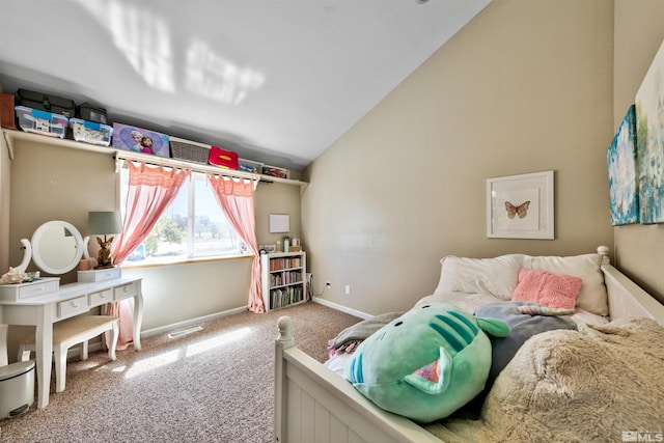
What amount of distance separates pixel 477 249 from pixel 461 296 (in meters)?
0.62

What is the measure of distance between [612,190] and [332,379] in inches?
83.1

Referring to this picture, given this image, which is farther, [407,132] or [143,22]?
[407,132]

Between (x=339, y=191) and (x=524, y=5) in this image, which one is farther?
(x=339, y=191)

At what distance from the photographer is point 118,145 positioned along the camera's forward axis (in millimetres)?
2400

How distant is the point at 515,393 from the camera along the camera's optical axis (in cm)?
52

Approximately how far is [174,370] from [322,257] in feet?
7.50

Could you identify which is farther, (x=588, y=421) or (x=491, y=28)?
(x=491, y=28)

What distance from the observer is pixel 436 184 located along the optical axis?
258cm

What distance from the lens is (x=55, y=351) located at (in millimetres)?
1671

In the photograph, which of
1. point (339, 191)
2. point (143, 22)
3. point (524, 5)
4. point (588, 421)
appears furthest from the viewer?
point (339, 191)

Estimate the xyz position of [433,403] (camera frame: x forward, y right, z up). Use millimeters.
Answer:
(547, 235, -421)

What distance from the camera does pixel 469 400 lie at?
0.60 metres

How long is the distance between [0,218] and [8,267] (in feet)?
1.51

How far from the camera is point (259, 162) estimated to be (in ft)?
12.1

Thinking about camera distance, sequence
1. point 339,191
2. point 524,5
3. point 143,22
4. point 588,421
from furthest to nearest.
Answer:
1. point 339,191
2. point 524,5
3. point 143,22
4. point 588,421

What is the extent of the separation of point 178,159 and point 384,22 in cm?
256

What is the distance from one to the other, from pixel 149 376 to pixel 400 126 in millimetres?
3486

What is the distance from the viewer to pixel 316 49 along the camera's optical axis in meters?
2.20

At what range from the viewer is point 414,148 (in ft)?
9.02

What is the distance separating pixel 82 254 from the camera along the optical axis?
221 cm

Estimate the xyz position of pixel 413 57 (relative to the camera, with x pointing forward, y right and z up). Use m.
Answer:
(2.56, 0.88, 1.78)

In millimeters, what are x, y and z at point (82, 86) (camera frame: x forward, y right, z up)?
(2043, -2159, 1167)
